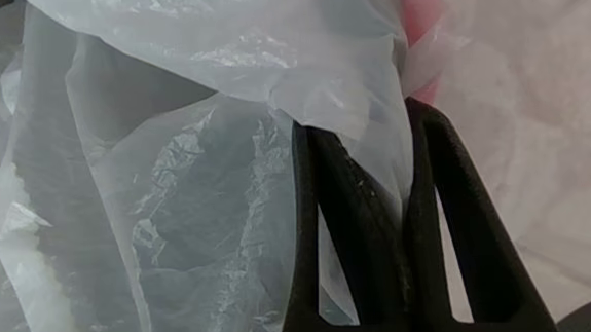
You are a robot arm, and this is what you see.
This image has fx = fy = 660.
[request] the depth at the point at (x=523, y=169)? (in mm)
[reply] 368 mm
[request] Q: distance between the point at (x=527, y=171) and the point at (x=522, y=12)? (in mm)
[reply] 90 mm
[request] How far into the scene is the point at (x=522, y=12), counting from the camera? (in mm)
[reply] 334 mm
[request] I'd like the distance from the camera to the point at (x=548, y=94). (in mm)
[reply] 348 mm
